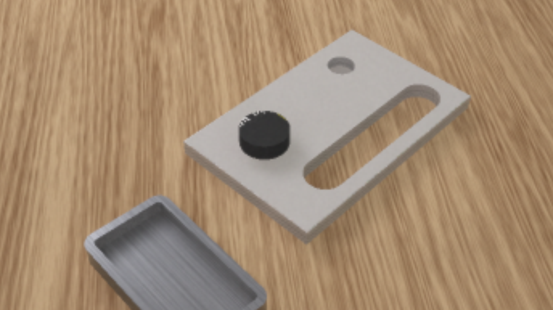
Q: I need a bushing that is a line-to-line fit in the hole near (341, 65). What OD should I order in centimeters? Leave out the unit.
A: 1.7
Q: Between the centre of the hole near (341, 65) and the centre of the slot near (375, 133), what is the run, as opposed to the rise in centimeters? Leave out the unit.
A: 6.1
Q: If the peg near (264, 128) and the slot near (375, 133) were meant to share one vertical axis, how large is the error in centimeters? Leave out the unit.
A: 6.2
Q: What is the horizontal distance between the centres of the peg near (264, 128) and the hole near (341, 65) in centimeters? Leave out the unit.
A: 8.0
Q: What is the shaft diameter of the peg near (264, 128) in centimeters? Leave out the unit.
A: 2.8
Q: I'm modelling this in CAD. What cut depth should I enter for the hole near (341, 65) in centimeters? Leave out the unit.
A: 0.7
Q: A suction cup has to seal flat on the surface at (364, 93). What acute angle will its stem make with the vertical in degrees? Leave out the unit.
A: 0
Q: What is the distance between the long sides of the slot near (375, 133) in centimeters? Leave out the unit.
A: 2.3
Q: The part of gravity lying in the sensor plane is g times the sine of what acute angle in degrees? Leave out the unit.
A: 44
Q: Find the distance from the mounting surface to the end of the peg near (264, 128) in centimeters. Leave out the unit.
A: 1.0
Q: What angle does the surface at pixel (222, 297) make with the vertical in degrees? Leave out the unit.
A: 90
